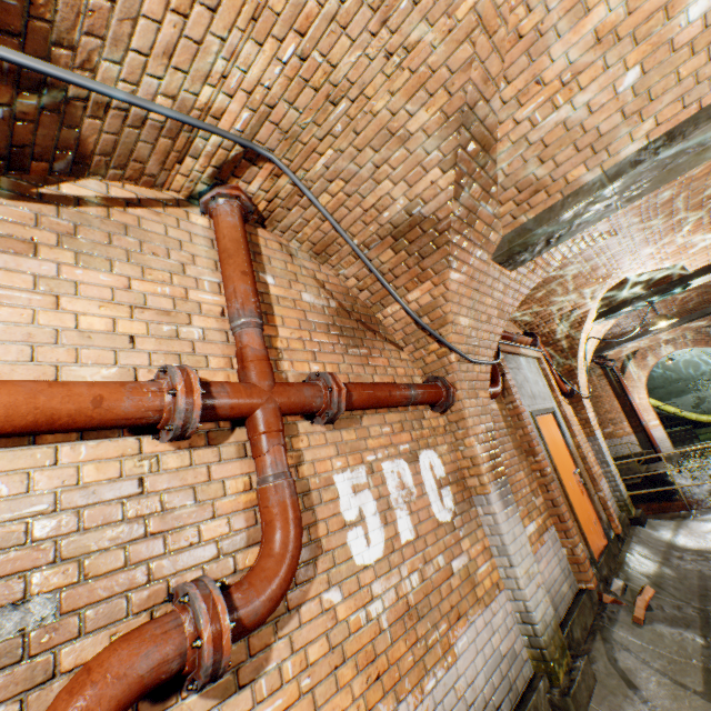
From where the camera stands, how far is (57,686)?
1.24 meters

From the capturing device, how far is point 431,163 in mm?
2557

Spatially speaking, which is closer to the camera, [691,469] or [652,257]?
[652,257]

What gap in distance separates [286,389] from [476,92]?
7.22 ft

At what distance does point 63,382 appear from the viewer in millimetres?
1463

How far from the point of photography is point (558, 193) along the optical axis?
3070 millimetres

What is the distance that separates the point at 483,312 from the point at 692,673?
154 inches

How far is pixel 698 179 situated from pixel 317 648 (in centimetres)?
573

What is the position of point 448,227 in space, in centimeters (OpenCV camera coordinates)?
(76, -105, 290)

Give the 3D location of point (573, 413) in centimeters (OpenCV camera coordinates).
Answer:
(466, 124, 759)

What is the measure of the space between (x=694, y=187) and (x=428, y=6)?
429 centimetres

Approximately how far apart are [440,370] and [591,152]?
7.11 ft

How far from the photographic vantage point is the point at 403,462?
9.93ft

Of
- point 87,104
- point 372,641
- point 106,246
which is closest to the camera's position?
point 87,104

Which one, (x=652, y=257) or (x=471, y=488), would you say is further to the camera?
(x=652, y=257)

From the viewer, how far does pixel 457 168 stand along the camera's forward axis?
257cm

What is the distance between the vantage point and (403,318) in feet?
11.7

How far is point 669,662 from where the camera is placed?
137 inches

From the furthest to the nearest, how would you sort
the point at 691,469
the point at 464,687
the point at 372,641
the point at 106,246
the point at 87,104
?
the point at 691,469
the point at 464,687
the point at 372,641
the point at 106,246
the point at 87,104

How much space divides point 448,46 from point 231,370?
2.25 meters

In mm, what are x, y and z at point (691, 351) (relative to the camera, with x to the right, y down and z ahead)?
(17976, -208, 19016)

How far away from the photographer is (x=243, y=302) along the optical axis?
89.4 inches

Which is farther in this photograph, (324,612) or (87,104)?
(324,612)
